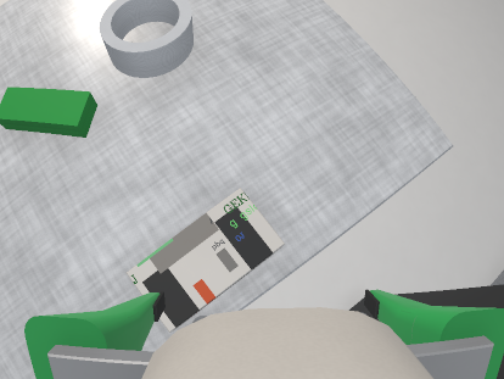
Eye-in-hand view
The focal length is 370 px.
[request] left or right of the gripper, the box at (207, 258)? Answer in a sentence.
[reply] For the box at (207, 258), it's left.
[request] Move the end effector until it points at the roll of tape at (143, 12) — how far in each direction, sideways and vertical, in centimeters? Reply in plain English.
[reply] Needs 13.1 cm left and 24.1 cm up to point at the roll of tape.
[request] How much lateral travel brings the tool tip in line with the block at (46, 111), in centimeters? Answer in a sentence.
[reply] I'd say 21.7 cm left.
[request] What lateral and vertical jog brings the TCP onto the line toward point (199, 128), in centimeters? Answer in a sentence.
[reply] The offset is 5.7 cm left and 9.0 cm up.
